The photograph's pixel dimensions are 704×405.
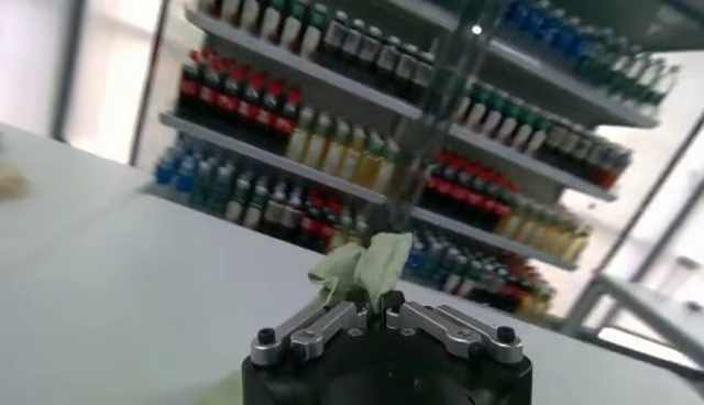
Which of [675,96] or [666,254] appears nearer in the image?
[675,96]

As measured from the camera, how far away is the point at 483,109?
142.5 centimetres

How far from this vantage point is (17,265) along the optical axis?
0.36m

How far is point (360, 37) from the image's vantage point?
130.6 cm

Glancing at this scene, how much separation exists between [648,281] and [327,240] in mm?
2428

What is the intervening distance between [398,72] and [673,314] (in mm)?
1338

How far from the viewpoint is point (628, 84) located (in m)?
1.48

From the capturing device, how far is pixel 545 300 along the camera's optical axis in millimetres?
1700

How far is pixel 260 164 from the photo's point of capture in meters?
1.58

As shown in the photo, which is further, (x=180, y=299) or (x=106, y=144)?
(x=106, y=144)

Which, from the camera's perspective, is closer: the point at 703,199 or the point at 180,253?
the point at 180,253

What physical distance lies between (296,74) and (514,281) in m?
1.34

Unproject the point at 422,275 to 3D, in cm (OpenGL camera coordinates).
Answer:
(31.3, -29.6, -160.5)

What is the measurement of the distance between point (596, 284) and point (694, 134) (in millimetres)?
684

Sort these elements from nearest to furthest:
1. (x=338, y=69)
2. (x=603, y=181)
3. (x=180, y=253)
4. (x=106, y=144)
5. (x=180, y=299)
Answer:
1. (x=180, y=299)
2. (x=180, y=253)
3. (x=338, y=69)
4. (x=603, y=181)
5. (x=106, y=144)

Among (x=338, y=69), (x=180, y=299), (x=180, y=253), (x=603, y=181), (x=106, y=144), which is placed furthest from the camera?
(x=106, y=144)

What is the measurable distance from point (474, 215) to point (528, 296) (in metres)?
0.49

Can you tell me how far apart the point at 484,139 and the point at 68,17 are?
2021mm

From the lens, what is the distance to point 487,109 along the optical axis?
1455mm

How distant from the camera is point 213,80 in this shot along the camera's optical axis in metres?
1.29

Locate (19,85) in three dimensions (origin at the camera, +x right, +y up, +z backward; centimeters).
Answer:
(-167.1, 61.7, -180.8)

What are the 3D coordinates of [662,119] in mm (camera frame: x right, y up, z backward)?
(1802, 516, -2086)

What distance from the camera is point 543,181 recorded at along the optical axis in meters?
1.89
